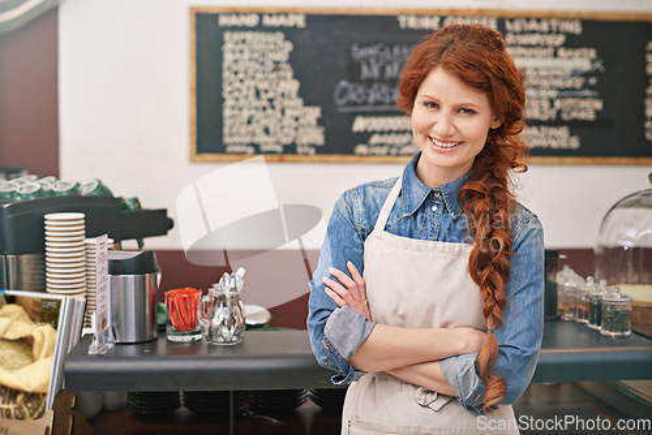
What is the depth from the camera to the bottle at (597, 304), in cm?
167.7
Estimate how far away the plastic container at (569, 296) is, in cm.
179.7
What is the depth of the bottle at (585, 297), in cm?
175.4
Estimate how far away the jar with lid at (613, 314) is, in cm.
159.4
